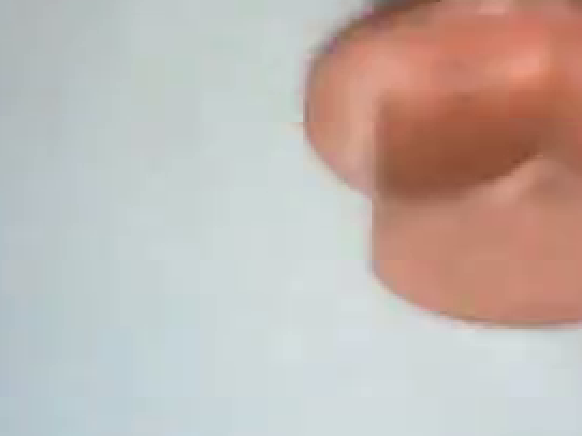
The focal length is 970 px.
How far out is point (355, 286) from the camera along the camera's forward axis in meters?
0.141

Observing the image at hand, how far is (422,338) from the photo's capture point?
0.143 meters

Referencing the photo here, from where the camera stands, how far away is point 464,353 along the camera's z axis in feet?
0.471

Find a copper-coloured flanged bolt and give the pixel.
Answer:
(527, 160)

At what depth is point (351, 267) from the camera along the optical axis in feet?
0.458
